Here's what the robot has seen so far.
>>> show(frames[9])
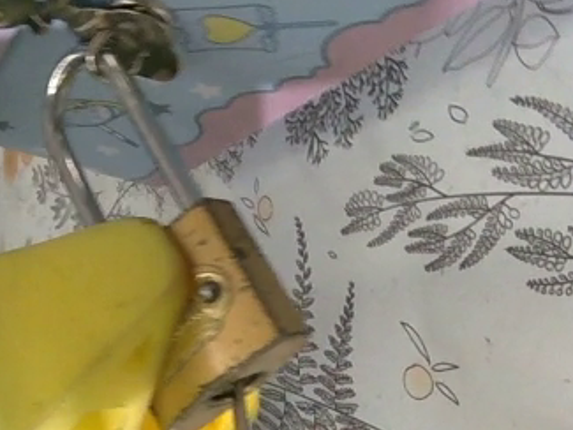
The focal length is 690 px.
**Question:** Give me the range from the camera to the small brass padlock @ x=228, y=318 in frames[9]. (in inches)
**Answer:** About 3.9 inches.

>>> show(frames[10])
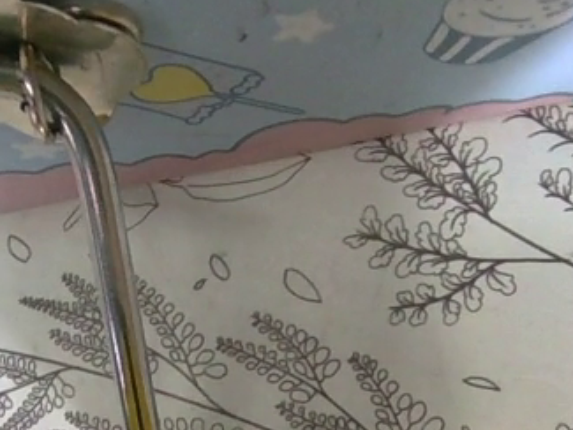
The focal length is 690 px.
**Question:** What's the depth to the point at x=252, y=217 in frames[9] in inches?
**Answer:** About 8.2 inches.

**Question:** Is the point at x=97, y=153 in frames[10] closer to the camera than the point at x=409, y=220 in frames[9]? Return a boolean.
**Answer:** True

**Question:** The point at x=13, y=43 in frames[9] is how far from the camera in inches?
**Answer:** About 5.2 inches.

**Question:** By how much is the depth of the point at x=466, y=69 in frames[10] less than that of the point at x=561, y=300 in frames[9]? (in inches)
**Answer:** 1.2 inches.

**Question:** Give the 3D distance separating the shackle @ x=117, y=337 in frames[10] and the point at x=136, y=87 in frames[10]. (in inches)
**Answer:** About 1.2 inches.

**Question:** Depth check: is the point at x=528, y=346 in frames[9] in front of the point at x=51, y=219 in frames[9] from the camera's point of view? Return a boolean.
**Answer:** True

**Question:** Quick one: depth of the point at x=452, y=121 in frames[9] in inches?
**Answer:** About 5.9 inches.

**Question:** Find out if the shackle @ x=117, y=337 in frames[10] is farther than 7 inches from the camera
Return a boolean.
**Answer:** False

